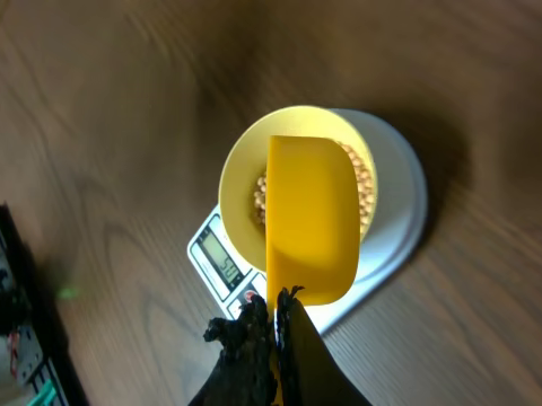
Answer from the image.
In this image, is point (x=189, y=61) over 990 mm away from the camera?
No
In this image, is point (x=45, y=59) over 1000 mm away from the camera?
No
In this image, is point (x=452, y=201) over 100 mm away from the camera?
Yes
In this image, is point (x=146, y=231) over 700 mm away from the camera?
No
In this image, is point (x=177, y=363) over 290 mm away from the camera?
Yes
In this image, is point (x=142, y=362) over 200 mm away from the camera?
Yes
